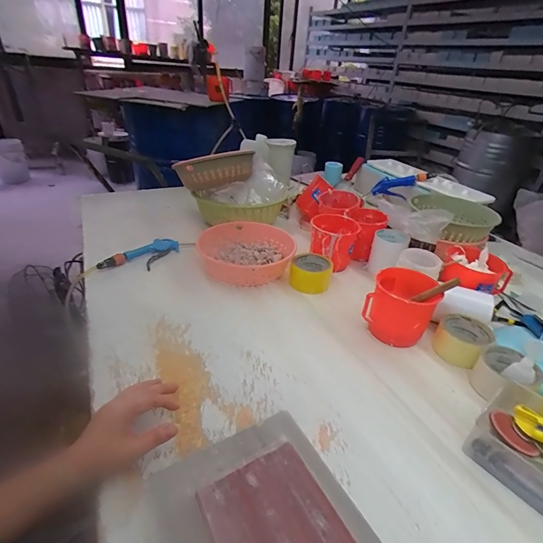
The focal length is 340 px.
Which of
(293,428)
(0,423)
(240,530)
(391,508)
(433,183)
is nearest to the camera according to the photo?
(240,530)

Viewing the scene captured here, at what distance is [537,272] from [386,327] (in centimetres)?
56.8

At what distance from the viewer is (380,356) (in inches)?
24.01

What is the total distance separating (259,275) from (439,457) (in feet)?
1.539

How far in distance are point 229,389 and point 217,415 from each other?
0.046 metres

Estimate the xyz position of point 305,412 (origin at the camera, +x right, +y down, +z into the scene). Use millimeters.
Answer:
(50, 207, 494)

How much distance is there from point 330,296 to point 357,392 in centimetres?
25.6

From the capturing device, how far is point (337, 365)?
1.905 feet

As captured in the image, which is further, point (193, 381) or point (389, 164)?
point (389, 164)

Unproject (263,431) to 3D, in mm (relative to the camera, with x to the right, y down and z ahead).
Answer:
(-11, 218, 458)

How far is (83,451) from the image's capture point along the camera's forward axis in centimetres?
38.5

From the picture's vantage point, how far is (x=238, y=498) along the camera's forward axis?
0.359 m

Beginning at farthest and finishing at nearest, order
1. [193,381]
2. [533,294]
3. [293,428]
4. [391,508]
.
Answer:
[533,294] → [193,381] → [293,428] → [391,508]

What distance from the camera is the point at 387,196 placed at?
3.889 ft

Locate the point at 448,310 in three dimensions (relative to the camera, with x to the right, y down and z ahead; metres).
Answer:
(0.339, 0.076, 0.645)

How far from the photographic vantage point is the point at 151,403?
43.6 centimetres

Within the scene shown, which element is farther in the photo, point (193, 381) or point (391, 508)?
point (193, 381)

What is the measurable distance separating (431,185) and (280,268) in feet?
2.309

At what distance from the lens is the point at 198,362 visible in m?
0.563

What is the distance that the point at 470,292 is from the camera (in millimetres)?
656

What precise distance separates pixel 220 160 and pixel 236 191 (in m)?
0.091

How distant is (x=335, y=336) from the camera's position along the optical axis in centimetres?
64.1

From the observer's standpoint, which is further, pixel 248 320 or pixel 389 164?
pixel 389 164
